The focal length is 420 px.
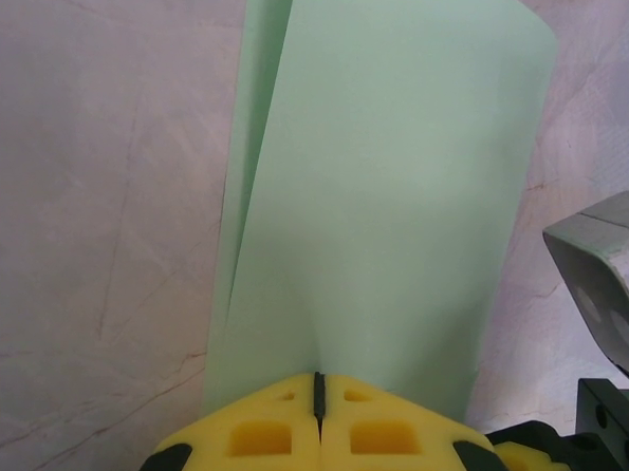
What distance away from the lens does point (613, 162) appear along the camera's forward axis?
19.1 centimetres

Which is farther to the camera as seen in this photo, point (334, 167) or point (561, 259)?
point (561, 259)

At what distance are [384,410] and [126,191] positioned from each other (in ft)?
0.182

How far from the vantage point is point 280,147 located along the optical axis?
0.076 meters

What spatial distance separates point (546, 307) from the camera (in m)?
0.175

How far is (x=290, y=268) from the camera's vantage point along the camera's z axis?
83 millimetres

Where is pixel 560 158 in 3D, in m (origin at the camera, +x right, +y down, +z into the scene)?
(0.092, -0.029, 0.153)

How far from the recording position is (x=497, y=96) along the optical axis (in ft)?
0.384

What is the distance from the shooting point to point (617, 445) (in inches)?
4.40

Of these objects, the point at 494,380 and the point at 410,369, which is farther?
the point at 494,380

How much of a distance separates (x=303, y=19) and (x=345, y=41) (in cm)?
1.0

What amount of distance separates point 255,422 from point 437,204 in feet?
0.231

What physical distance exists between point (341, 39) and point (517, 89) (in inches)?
2.79

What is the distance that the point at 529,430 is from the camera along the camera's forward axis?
0.120m

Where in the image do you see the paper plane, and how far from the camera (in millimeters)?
[386, 198], 96 millimeters

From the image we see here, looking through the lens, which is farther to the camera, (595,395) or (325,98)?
(595,395)

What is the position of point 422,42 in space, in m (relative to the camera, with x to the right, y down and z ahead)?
(0.024, -0.044, 0.094)

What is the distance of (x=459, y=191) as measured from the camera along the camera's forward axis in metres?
0.115
